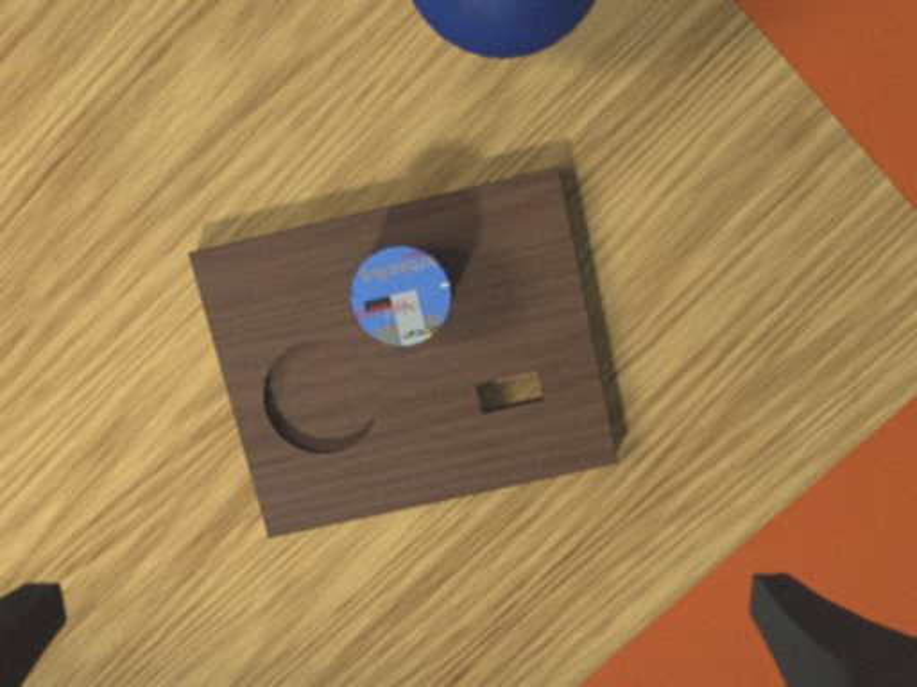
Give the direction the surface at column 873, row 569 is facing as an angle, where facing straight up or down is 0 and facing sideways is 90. approximately 0°
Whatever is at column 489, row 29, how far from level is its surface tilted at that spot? approximately 63°
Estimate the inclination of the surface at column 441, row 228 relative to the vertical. approximately 90°
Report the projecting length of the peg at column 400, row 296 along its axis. approximately 0.7 inches
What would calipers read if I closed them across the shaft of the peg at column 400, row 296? approximately 1.3 inches
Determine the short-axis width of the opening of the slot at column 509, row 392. approximately 0.5 inches
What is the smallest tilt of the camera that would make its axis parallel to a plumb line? approximately 9°
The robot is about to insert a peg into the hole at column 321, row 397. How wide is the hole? approximately 1.7 inches
